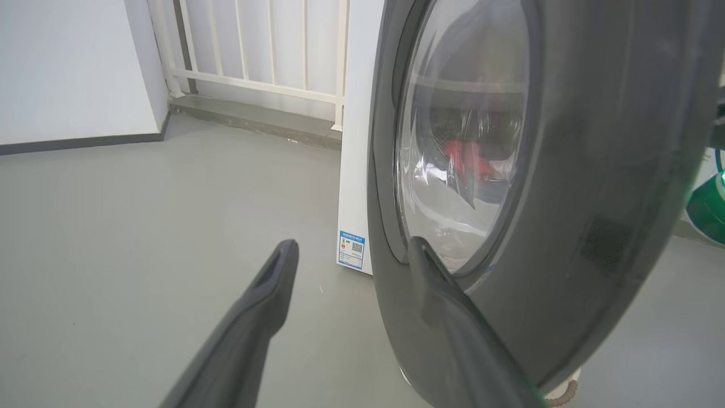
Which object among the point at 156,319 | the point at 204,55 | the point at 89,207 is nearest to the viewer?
the point at 156,319

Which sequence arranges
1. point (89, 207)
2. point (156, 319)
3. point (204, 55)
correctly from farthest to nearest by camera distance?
1. point (204, 55)
2. point (89, 207)
3. point (156, 319)

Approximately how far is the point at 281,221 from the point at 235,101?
871mm

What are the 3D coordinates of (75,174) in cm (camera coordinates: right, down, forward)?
(-115.0, -9.0, 107.1)

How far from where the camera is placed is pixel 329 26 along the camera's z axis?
3.549 feet

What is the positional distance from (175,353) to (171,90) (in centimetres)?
134.1

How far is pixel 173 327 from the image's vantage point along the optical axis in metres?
0.593

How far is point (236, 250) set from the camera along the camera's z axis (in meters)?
0.794

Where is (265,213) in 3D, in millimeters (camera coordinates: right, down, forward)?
(-318, 58, 936)

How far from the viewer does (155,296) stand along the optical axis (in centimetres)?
64.9

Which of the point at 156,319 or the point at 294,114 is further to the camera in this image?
the point at 294,114

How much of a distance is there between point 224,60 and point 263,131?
363 mm

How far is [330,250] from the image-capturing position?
82.2 centimetres

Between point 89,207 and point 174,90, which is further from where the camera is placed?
point 174,90

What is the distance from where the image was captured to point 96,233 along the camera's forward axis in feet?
2.664

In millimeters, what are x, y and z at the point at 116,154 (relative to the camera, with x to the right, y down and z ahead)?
(-1099, -190, 1216)

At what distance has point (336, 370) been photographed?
0.541m

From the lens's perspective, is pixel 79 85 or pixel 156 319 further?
pixel 79 85

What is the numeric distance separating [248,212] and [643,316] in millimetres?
1167

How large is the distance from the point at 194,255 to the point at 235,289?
18.6 cm

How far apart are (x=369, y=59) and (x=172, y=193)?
90.9 cm

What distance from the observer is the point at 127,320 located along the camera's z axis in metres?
0.594

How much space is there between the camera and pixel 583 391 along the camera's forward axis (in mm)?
521
